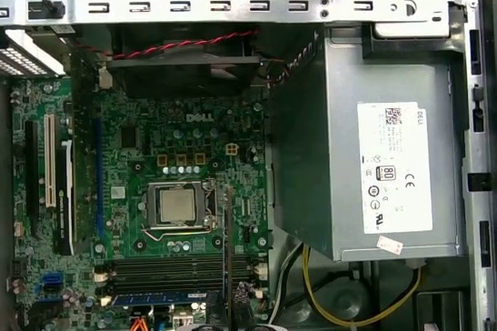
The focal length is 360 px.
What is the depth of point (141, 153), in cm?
34.9
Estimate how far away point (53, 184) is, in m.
0.33
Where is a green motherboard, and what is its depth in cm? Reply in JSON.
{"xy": [136, 190], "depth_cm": 34.7}
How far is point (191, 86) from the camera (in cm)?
27.3
